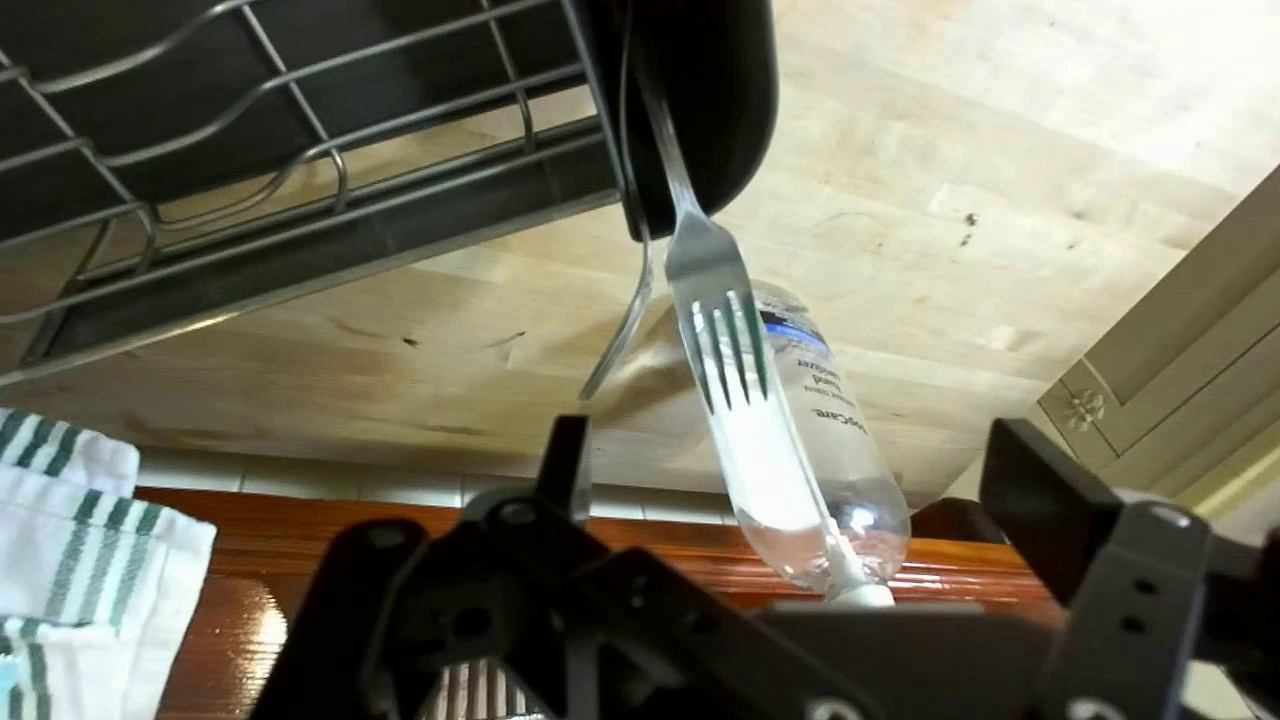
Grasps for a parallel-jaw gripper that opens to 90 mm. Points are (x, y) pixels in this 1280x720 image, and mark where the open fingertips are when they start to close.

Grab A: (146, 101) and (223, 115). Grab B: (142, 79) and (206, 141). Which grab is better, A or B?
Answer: B

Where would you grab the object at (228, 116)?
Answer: [[159, 74], [208, 140]]

